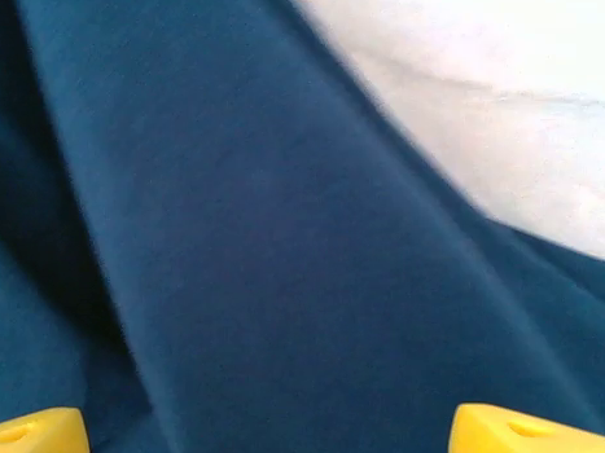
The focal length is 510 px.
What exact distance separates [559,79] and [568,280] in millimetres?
144

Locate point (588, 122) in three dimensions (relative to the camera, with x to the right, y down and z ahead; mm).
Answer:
(169, -62, 317)

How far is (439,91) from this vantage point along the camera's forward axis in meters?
0.336

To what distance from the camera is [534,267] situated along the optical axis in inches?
10.16

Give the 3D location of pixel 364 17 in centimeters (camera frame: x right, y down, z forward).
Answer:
(4.4, -14.9, 37.2)

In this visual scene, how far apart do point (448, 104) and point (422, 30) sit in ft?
0.217

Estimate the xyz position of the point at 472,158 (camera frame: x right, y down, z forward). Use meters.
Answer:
(0.100, -0.040, 0.311)

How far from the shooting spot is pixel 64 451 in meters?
0.081

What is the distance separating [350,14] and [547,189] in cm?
18.4

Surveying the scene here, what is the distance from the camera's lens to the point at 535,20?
0.357m

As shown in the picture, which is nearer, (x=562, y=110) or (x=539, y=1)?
(x=562, y=110)

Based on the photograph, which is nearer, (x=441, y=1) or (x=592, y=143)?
(x=592, y=143)

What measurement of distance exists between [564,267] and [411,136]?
0.115 m

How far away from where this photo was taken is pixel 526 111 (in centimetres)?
32.4

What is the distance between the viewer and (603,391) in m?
0.232

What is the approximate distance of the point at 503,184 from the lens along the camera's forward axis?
0.991 feet

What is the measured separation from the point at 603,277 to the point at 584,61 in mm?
154

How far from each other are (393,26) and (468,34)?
0.050 meters

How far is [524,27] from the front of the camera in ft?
1.166

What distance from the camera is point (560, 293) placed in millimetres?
252
